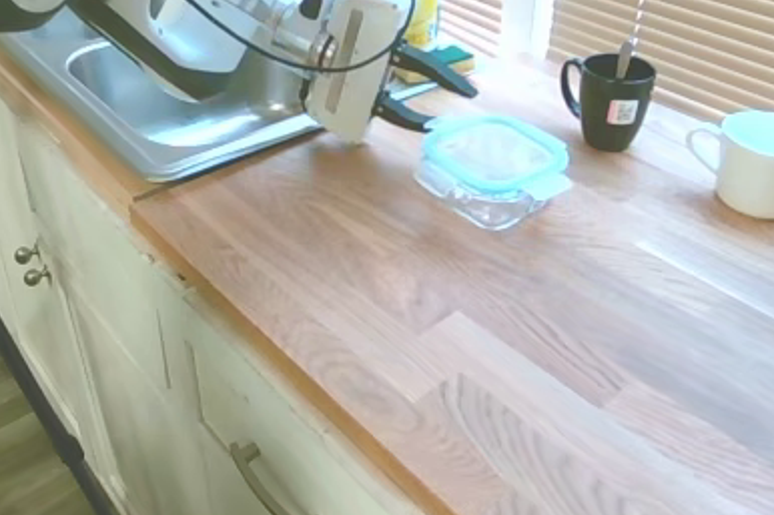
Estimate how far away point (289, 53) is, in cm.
86.9
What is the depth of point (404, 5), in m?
0.821
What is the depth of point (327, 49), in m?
0.863
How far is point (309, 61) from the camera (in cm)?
87.5
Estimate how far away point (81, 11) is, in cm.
65.2
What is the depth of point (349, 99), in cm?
89.6
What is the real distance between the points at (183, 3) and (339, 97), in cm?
20.8
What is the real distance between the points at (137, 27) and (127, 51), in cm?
2.7
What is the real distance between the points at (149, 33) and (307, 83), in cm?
24.4
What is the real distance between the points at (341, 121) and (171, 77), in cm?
21.9
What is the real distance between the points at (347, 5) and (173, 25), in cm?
18.1
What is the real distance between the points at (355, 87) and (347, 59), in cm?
3.4
